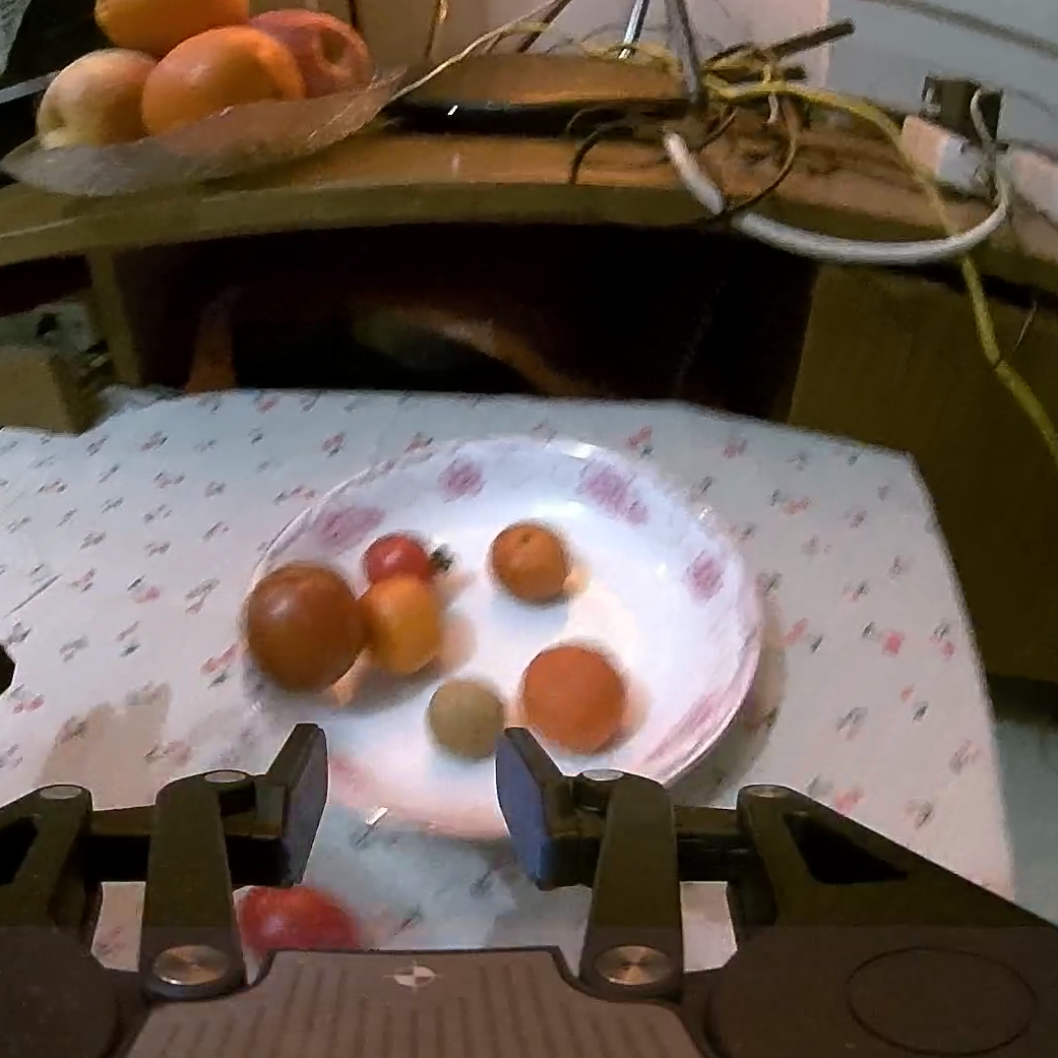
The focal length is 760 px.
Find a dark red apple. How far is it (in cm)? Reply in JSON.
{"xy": [330, 54], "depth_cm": 36.2}
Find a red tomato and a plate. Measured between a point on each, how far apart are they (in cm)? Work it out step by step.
Red tomato: at (398, 554), depth ≈ 27.7 cm
Plate: at (664, 590), depth ≈ 27.2 cm
Difference across the image ≈ 10.0 cm
Depth difference = 27.7 − 27.2 = 0.5 cm
Distance = √(difference across the image² + depth difference²) = √(10.0² + 0.5²) = 10.0 cm
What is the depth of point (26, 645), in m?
0.307
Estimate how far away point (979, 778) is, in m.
0.202
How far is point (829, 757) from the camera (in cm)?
22.2
